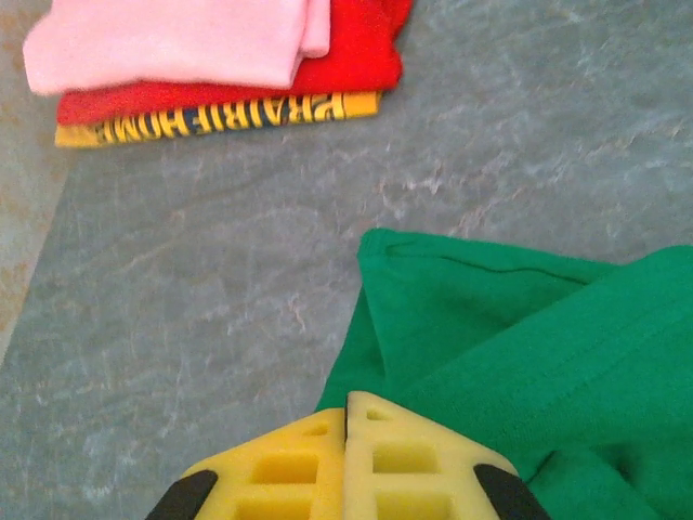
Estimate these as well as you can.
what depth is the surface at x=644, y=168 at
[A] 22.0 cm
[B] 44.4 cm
A
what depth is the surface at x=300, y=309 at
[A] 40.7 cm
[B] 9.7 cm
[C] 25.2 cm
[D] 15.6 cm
C
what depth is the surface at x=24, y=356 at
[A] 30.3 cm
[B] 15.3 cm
A
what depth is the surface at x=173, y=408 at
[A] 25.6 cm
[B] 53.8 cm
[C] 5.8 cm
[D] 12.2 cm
A
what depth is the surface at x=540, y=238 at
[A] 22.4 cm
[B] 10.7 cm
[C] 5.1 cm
A
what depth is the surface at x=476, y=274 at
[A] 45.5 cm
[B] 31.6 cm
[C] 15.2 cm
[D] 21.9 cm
D
